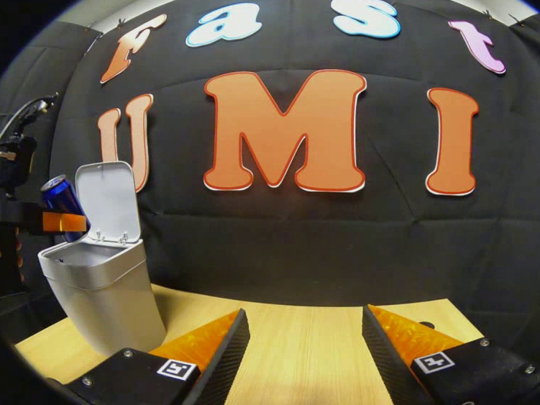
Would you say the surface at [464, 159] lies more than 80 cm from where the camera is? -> no
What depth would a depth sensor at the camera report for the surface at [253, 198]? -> 55.3 cm
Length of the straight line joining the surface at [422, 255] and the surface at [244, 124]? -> 59.3 cm
